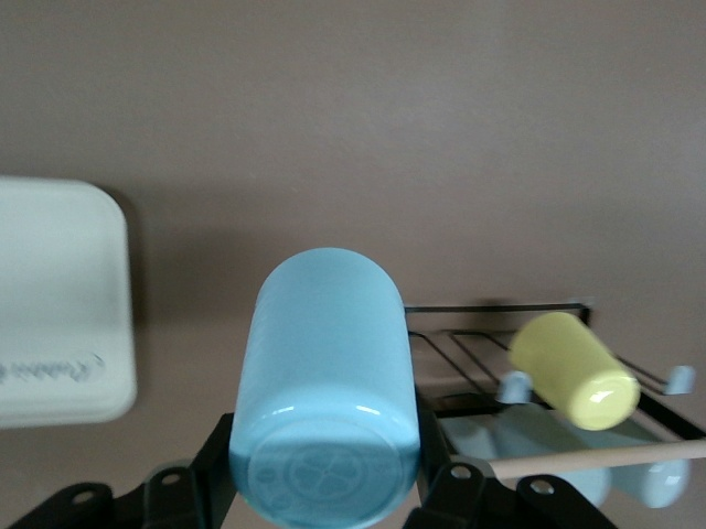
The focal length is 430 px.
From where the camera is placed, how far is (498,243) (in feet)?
1.50

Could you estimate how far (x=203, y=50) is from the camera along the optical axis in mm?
349

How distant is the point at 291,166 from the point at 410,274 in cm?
16.1

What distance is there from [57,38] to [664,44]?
22.01 inches

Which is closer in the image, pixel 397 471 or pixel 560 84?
pixel 397 471

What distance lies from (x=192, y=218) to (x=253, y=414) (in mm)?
302

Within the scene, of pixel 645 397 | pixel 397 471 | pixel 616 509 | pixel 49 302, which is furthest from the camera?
pixel 616 509

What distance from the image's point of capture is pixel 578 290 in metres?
0.49

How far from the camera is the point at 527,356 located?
373 millimetres

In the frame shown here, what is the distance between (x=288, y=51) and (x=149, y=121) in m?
0.13

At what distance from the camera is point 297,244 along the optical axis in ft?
1.34

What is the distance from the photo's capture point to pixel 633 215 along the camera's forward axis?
19.04 inches

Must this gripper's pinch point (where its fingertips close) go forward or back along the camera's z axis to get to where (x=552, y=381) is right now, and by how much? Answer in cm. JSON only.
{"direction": "forward", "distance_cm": 18.3}

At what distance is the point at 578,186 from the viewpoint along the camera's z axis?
0.46 m

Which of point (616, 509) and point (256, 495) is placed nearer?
point (256, 495)

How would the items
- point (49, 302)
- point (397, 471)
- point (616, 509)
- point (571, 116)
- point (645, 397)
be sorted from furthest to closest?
point (616, 509)
point (571, 116)
point (645, 397)
point (49, 302)
point (397, 471)

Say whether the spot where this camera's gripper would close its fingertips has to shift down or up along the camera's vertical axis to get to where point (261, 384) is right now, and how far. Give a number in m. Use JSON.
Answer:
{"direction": "up", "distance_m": 0.029}

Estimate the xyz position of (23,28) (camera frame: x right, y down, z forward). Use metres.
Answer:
(-0.250, -0.181, 0.320)

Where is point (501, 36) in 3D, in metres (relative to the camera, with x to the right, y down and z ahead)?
(0.136, -0.219, 0.399)

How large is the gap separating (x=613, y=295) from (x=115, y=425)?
1.858 ft

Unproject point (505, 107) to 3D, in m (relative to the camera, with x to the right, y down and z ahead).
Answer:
(0.147, -0.159, 0.418)

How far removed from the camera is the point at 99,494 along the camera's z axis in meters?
0.11

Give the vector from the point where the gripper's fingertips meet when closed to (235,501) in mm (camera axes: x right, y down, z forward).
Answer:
(-124, 196, 306)

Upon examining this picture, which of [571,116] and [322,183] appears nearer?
[322,183]

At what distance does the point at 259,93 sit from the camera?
0.37 metres

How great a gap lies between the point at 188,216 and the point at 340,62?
0.19 m

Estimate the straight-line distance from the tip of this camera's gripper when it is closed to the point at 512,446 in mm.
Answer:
270
